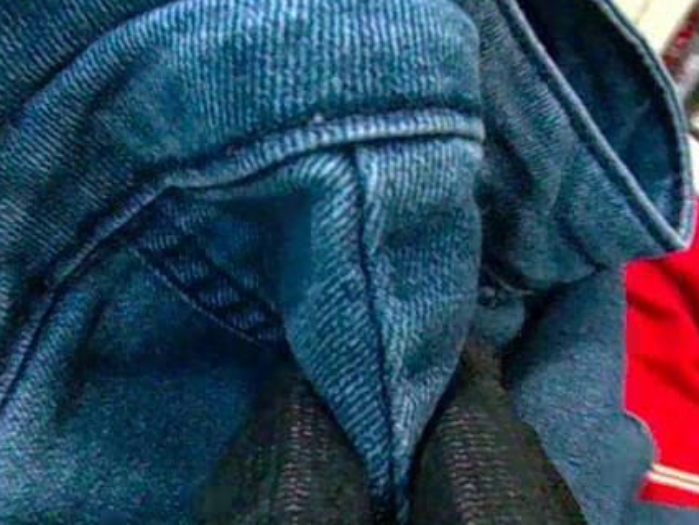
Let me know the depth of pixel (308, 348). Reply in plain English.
Around 6.7 cm.

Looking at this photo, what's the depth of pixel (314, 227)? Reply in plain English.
Close to 6.4 cm.

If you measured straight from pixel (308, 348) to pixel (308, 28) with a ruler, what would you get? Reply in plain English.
It's about 3.1 cm.

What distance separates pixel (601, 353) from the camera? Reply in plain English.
Approximately 12.5 cm.

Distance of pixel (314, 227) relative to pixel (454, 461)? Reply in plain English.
My estimate is 2.6 cm.

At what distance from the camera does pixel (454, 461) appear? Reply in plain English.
Close to 6.3 cm.

